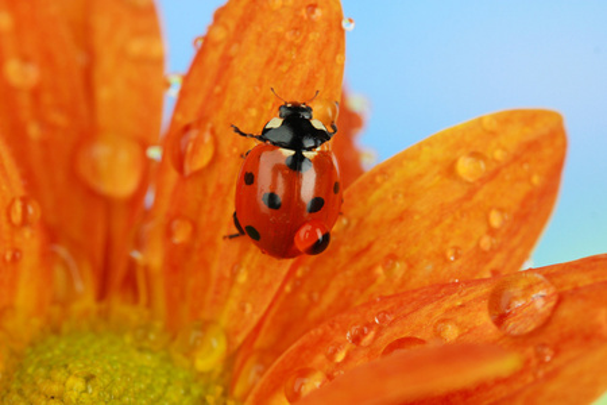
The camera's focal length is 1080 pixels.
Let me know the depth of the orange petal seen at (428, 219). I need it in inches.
~2.2 in
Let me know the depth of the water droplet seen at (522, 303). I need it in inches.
~1.8 in
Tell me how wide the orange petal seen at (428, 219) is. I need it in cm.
~0.7 cm
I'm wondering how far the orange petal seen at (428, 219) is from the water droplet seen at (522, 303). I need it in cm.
~1.1 cm
